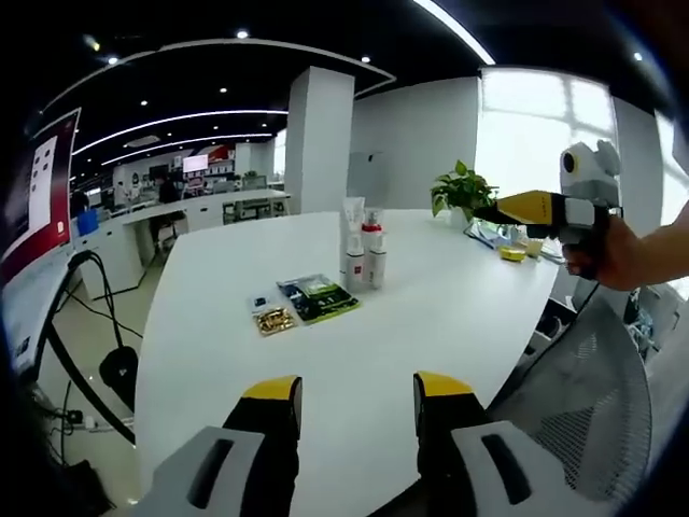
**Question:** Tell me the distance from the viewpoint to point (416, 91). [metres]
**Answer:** 2.39 meters.

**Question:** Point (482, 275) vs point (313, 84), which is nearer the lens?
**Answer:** Point (482, 275).

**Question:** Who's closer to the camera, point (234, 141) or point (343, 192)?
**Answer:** Point (343, 192).

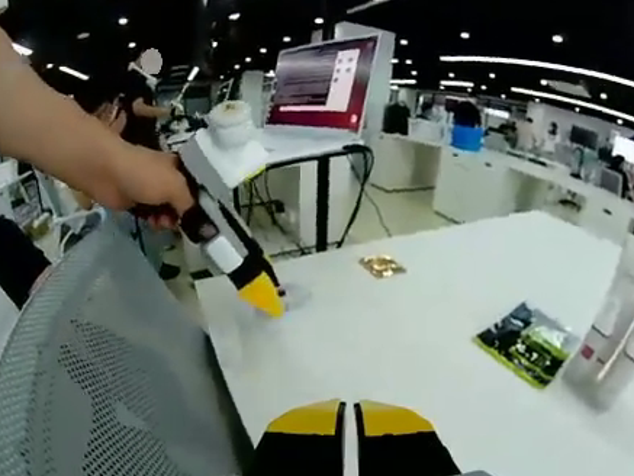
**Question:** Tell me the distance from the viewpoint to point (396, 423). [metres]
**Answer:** 0.08 meters.

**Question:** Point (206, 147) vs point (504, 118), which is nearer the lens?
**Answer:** Point (206, 147).

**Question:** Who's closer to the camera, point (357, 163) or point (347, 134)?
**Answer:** Point (347, 134).

